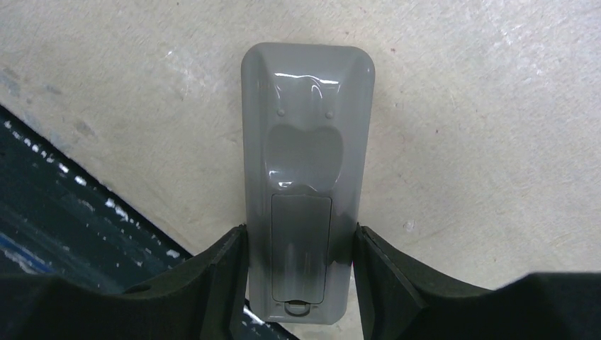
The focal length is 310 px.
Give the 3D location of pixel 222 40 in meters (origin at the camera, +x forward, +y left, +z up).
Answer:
(0.125, 0.034, 0.055)

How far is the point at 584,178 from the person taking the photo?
139mm

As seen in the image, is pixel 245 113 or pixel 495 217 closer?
pixel 245 113

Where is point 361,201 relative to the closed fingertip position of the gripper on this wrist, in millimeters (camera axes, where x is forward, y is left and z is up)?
(1, -29, 13)

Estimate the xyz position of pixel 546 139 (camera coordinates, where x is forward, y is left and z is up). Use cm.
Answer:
(13.4, -10.6, 1.5)

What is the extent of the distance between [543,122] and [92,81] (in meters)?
0.198

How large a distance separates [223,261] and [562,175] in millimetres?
152

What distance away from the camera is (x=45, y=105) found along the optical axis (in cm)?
14.0

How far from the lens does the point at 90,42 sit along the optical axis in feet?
0.421

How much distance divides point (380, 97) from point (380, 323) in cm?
8.7

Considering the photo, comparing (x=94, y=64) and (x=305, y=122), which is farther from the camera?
(x=94, y=64)

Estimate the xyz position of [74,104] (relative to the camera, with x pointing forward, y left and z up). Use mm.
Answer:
(139, 106, 32)

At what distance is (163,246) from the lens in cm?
16.3

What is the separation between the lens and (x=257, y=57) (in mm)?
107

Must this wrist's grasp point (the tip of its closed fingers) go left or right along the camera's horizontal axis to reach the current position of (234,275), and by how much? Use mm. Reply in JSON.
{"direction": "left", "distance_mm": 24}

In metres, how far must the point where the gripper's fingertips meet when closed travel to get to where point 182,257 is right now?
0.070

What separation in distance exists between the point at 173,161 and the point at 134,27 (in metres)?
0.059

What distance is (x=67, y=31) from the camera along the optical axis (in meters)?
0.127

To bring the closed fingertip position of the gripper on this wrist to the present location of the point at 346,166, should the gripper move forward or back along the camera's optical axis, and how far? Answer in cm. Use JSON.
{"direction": "back", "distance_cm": 3.1}

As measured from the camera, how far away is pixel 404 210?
150mm

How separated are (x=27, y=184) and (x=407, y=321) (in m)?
0.184

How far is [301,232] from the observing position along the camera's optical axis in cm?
12.5

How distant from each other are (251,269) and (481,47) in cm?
13.3

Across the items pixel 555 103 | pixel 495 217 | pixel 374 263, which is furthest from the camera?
pixel 495 217

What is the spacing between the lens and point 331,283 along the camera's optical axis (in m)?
0.136

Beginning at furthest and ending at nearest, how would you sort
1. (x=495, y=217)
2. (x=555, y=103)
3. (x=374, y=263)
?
1. (x=495, y=217)
2. (x=555, y=103)
3. (x=374, y=263)
